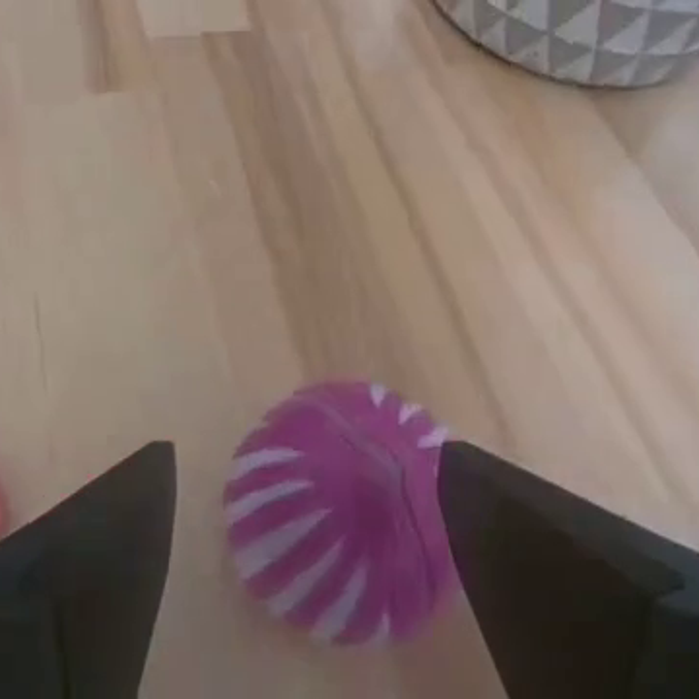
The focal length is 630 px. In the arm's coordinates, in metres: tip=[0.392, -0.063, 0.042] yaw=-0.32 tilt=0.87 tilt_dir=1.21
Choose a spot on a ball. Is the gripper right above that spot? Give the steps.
Ball: at (336, 534)
Going straight down, the gripper lands at: (304, 495)
Error right in the image ~ 0.007 m
Error up in the image ~ -0.007 m
Image right, in the arm's axes = (cos(yaw), sin(yaw)) = (cos(-0.32), sin(-0.32)) = (0.949, -0.315)
Image up, in the arm's axes = (-sin(yaw), cos(yaw)) = (0.315, 0.949)
Move = error right * image right + error up * image up = 0.007 * (0.949, -0.315) + (-0.007) * (0.315, 0.949) = (0.004, -0.009) m
New position = tip + move = (0.392, -0.063) + (0.004, -0.009) = (0.396, -0.072) m
Distance to move = sqrt(0.004**2 + (-0.009)**2) = 0.010 m
Lined up (within 0.02 m)? 0.010 < 0.02, so yes
